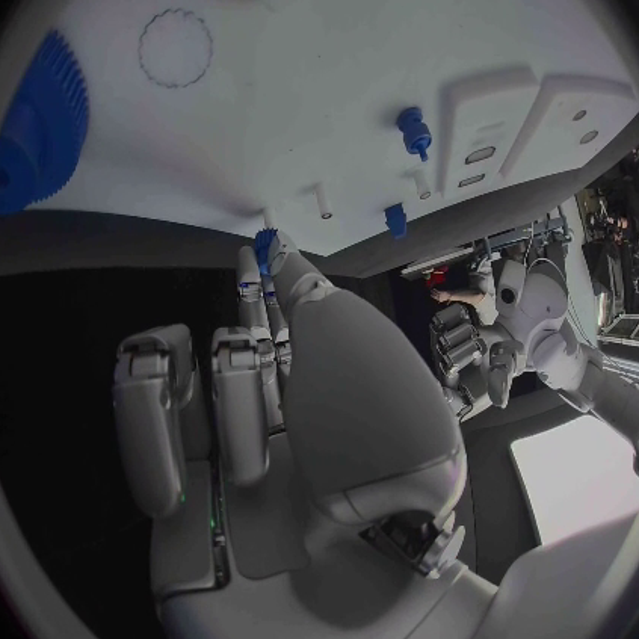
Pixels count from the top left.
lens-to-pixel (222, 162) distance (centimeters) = 8.0
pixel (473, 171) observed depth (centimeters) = 11.4
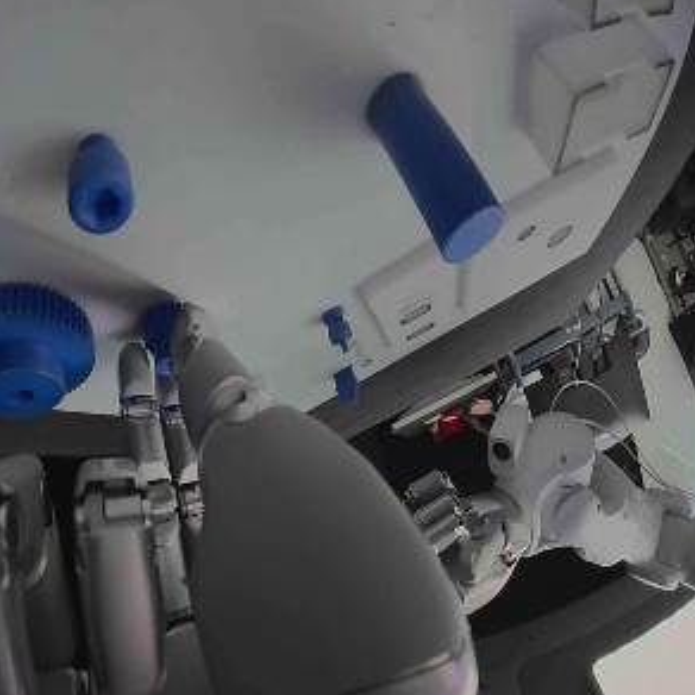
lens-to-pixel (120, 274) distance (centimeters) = 9.2
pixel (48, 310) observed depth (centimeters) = 7.4
